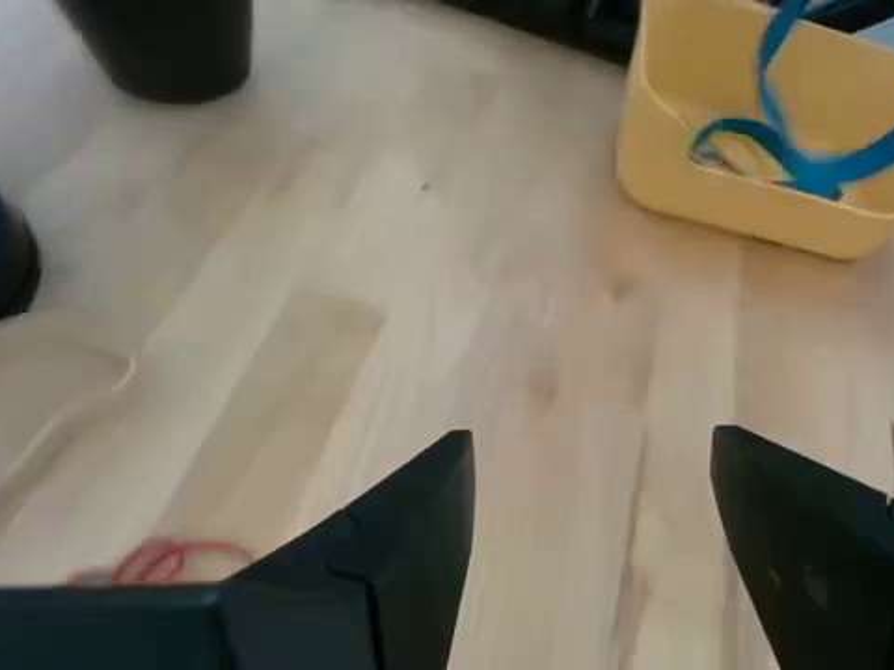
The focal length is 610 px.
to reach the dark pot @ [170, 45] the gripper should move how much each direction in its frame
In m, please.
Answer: 0.202 m left, 0.095 m up and 0.251 m forward
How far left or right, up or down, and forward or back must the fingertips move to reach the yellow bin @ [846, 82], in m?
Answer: 0.206 m right, 0.083 m up and 0.357 m forward
